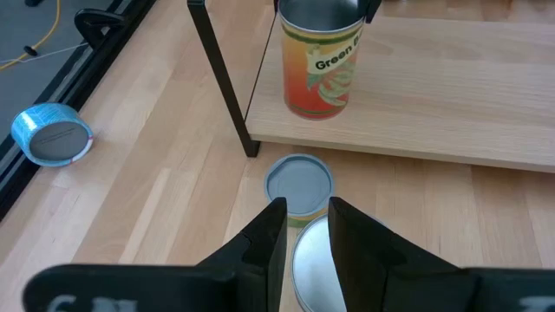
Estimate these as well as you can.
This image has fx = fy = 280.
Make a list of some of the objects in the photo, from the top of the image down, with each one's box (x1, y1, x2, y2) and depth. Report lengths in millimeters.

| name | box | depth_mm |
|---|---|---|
| wooden shelf | [246, 17, 555, 172] | 285 |
| blue can | [11, 103, 93, 166] | 291 |
| silver metal can | [291, 214, 346, 312] | 158 |

